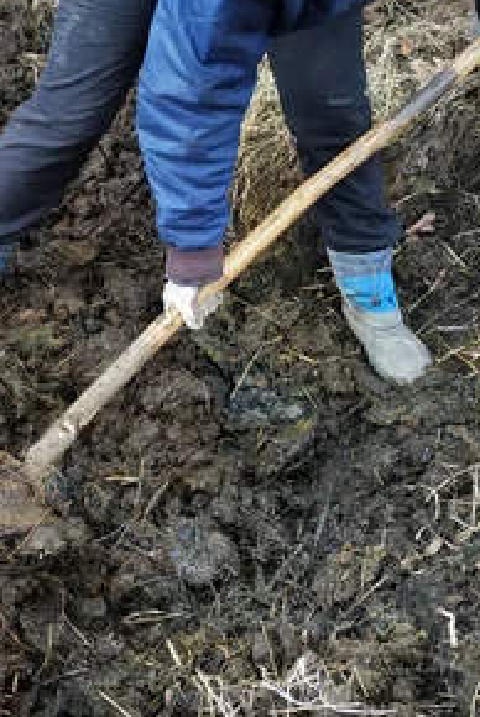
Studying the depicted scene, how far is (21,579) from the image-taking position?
239 centimetres

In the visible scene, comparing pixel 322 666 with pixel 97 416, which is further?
pixel 97 416

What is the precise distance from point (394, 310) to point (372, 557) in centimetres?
75

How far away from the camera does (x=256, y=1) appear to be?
6.56 feet

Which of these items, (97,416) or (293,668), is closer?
(293,668)

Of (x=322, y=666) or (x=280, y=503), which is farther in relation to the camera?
(x=280, y=503)

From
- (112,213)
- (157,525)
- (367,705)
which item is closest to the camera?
(367,705)

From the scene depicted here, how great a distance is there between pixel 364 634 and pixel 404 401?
73 centimetres

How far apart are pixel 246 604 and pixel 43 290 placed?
1.09 m

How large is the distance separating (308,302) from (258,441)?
0.52 m

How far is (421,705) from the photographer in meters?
2.27

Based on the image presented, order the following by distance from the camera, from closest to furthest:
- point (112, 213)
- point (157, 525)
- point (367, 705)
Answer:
1. point (367, 705)
2. point (157, 525)
3. point (112, 213)

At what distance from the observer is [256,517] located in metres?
2.71

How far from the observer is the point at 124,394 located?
114 inches

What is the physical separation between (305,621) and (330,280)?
1123 millimetres

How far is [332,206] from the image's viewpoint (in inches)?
114

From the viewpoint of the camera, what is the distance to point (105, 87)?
261 centimetres

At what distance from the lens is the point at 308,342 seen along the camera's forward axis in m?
3.08

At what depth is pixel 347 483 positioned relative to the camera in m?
2.80

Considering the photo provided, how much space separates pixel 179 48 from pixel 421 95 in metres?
0.86

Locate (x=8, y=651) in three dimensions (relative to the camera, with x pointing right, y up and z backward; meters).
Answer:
(-0.46, -0.58, -2.31)

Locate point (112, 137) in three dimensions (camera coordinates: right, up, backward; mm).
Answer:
(-392, 682, -3511)

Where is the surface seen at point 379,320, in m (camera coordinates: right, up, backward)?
(0.36, 0.10, -3.02)
